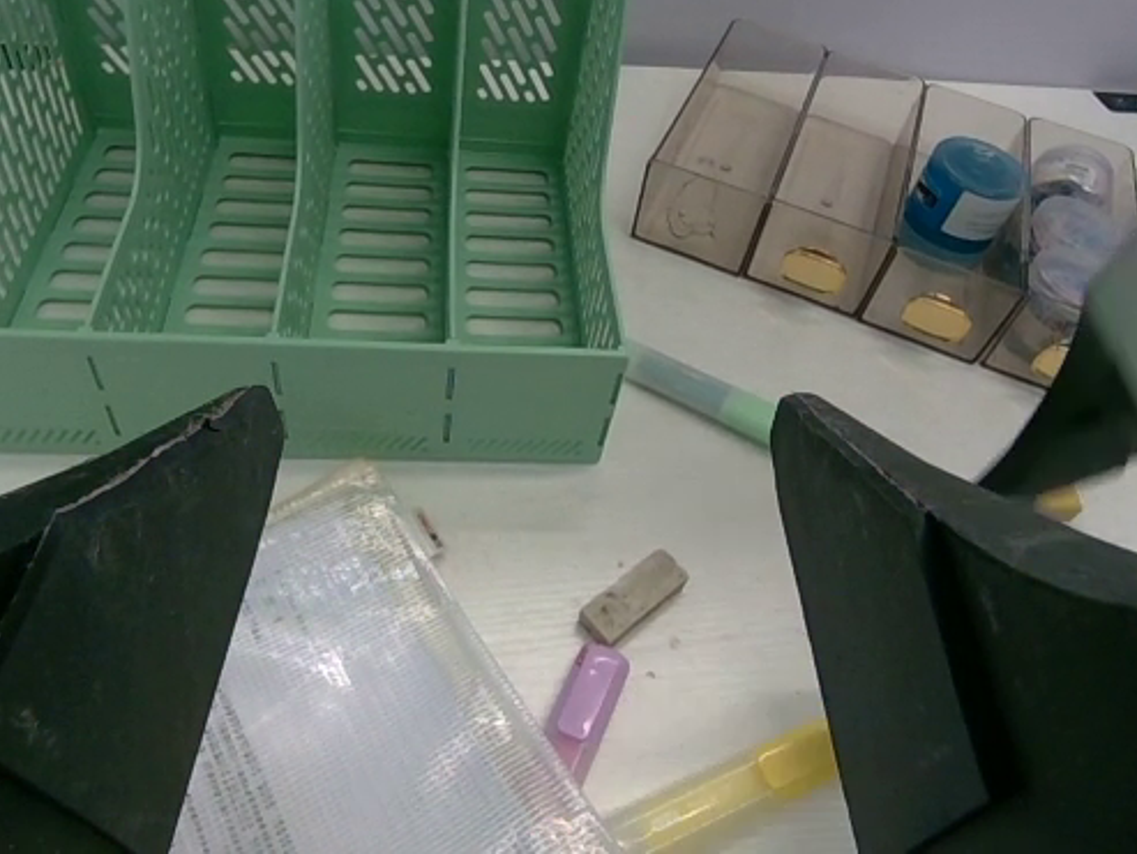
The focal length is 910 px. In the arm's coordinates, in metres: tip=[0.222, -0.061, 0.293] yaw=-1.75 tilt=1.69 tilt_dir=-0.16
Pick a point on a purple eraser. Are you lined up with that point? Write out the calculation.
Purple eraser: at (589, 705)
Going straight down, the gripper lands: below the image
Gap right in the image ≈ 0.060 m
Gap up in the image ≈ 0.063 m
Image right, in the arm's axes = (cos(yaw), sin(yaw)) = (cos(-1.75), sin(-1.75)) = (-0.178, -0.984)
Image up, in the arm's axes = (-sin(yaw), cos(yaw)) = (0.984, -0.178)
Move = gap right * image right + gap up * image up = 0.060 * (-0.178, -0.984) + 0.063 * (0.984, -0.178) = (0.051, -0.070) m
Target = tip + move = (0.222, -0.061) + (0.051, -0.070) = (0.273, -0.131) m
Distance to move = sqrt(0.051^2 + (-0.070)^2) = 0.087 m
Lined up (within 0.02 m)? 0.087 >= 0.02, so no
